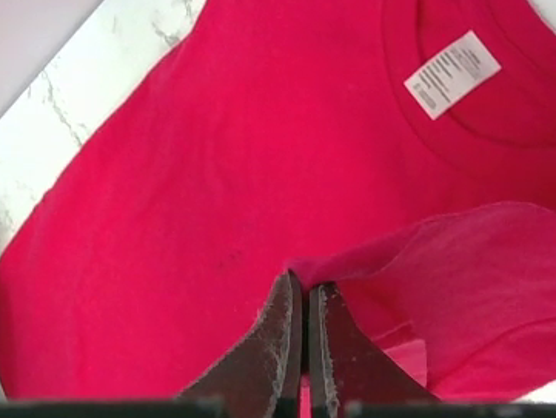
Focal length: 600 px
Query: Depth check: which is nearer the camera, the spot at pixel column 14, row 209 or the spot at pixel column 433, row 148? Format: JSON
Result: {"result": "spot at pixel column 433, row 148"}
Query: What depth does the camera see the spot at pixel column 510, row 13 at (cm)? Format: JSON
Result: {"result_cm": 28.5}
Query: The spot at pixel column 529, row 54 is how far from the camera (cm)? Format: JSON
Result: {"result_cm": 28.0}
